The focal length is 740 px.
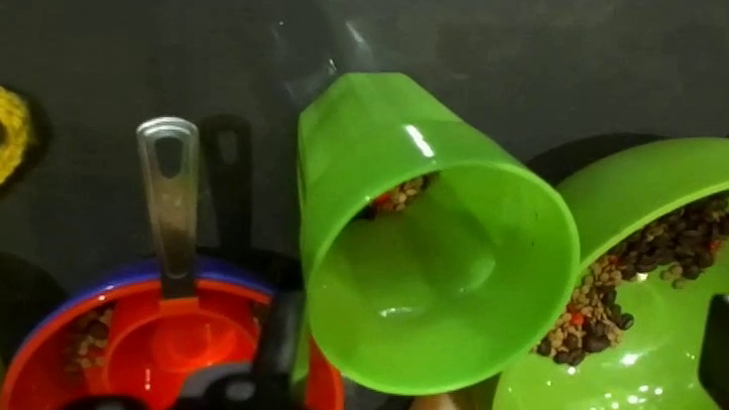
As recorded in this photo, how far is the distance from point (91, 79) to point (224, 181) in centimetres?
6.6

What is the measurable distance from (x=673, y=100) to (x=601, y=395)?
0.513 ft

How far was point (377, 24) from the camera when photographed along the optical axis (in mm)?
297

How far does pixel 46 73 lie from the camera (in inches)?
11.04

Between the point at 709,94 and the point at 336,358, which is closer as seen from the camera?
the point at 336,358

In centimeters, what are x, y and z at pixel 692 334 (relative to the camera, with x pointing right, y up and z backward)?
(17.4, -6.9, -38.8)

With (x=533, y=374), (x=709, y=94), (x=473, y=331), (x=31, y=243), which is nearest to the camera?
(x=473, y=331)

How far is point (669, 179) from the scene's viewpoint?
261mm

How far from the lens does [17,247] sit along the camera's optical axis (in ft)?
1.016

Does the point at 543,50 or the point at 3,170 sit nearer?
the point at 3,170

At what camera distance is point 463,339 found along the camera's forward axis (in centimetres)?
25.3

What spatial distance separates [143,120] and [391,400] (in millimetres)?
197

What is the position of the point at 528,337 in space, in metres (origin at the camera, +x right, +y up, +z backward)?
(0.054, -0.044, -0.240)

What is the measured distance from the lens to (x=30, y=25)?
27.2 cm

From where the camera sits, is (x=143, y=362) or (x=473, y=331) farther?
(x=143, y=362)

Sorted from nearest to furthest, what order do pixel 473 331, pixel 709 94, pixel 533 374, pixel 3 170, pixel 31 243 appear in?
pixel 473 331 → pixel 3 170 → pixel 31 243 → pixel 709 94 → pixel 533 374

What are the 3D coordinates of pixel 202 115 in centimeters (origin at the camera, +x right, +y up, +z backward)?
(-6.5, 3.6, -30.0)

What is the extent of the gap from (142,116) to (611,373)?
0.270 meters

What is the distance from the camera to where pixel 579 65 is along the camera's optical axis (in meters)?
0.323

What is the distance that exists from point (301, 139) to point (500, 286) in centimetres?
9.4

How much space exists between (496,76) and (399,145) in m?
0.114

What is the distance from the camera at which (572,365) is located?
386 mm

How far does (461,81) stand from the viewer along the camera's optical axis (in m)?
0.315
